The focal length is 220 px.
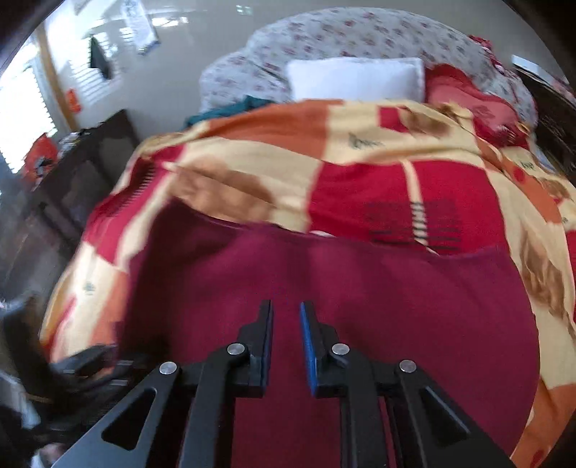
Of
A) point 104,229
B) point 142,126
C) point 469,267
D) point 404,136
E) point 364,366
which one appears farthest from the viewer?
point 142,126

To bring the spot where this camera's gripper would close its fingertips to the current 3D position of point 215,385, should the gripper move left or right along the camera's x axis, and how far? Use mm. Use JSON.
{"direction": "left", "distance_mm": 22}

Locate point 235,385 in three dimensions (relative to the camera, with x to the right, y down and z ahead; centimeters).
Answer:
(-1.6, 4.6, 6.3)

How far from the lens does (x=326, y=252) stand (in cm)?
16.0

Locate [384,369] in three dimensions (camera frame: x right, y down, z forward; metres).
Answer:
(0.037, 0.045, 0.067)

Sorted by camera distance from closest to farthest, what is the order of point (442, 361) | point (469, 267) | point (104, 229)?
1. point (442, 361)
2. point (469, 267)
3. point (104, 229)

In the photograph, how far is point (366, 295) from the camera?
0.132m

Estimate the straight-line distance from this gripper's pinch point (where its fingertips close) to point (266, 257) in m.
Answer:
0.047

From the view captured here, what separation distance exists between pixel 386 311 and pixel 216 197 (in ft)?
0.744

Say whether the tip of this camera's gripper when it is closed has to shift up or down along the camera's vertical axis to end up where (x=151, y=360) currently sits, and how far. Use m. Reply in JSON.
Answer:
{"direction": "down", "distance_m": 0.056}

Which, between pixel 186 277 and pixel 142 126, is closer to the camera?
pixel 186 277

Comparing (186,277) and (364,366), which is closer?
(364,366)

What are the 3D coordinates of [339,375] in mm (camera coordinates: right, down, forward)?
(20, 45, 67)

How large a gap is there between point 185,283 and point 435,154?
1.118ft

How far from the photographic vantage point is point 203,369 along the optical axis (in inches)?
2.49

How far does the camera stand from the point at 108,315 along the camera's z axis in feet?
0.728

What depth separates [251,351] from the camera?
0.077m

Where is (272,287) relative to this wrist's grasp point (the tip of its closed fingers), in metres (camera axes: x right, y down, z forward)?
(-0.009, -0.009, 0.023)

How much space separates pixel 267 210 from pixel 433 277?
0.175 meters

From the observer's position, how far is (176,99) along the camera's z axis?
3.278 feet

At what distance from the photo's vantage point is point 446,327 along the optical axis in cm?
10.8

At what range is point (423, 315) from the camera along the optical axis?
0.117 metres

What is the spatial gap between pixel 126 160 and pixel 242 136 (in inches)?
68.86

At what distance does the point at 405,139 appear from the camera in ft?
0.849

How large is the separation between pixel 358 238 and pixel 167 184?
0.951 feet

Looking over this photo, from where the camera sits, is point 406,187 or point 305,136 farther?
point 305,136

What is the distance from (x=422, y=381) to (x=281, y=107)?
1.366 feet
